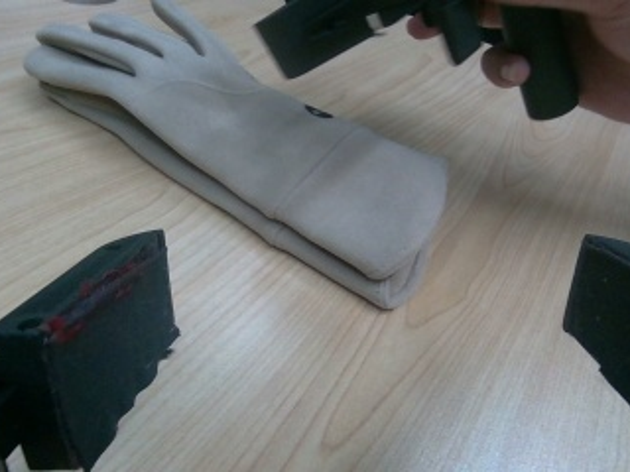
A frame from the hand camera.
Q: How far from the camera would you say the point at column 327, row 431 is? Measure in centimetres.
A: about 13.6 centimetres
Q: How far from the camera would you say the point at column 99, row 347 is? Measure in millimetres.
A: about 67 millimetres
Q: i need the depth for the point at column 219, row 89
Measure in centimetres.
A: about 21.9 centimetres
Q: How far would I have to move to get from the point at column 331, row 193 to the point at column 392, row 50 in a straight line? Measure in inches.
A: about 10.1 inches
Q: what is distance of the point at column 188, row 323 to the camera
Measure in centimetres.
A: about 15.8 centimetres
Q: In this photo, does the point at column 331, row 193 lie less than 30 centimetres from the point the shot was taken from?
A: yes
